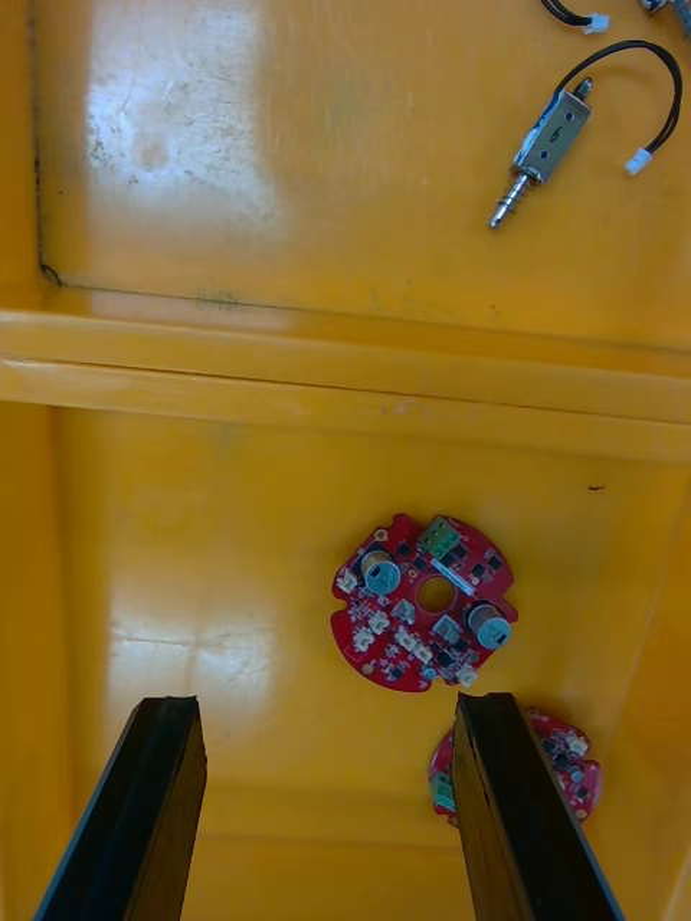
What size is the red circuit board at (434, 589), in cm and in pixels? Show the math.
Real span: about 9.1 cm
Opposite edges: (365, 675), (480, 533)
Span in pixels = sqrt((480 - 365)^2 + (675 - 533)^2) = 183 px
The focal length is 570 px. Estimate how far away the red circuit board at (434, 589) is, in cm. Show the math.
Depth = focal length * real span / span in pixels = 570 * 9.1 / 183 = 28.3 cm
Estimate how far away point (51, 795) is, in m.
0.29
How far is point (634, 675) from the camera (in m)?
0.30
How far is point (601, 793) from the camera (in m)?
0.32
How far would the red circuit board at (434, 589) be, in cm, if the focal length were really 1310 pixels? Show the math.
Depth = focal length * real span / span in pixels = 1310 * 9.1 / 183 = 65.1 cm
